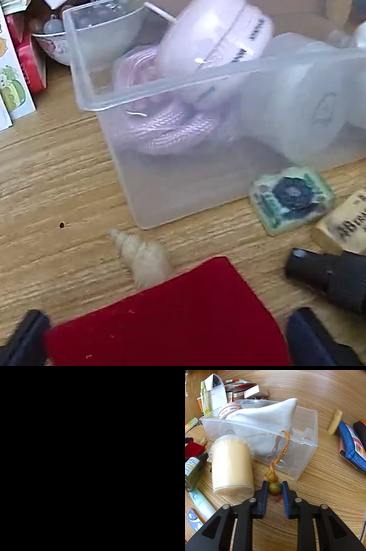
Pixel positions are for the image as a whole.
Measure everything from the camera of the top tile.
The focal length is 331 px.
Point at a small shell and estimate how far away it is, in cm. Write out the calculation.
Position in the image: (142, 254)
Edges: (123, 263), (161, 244)
Size in the image = √((161 - 123)² + (263 - 244)²) = 42 px
Real size ≈ 1.9 cm
Distance = focal length · real size / size in the image = 331 · 1.9 / 42 = 15.0 cm
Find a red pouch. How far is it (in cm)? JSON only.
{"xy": [169, 361], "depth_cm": 9.3}
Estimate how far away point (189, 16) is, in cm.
12.7
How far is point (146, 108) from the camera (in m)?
0.102
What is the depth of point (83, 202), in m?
0.172
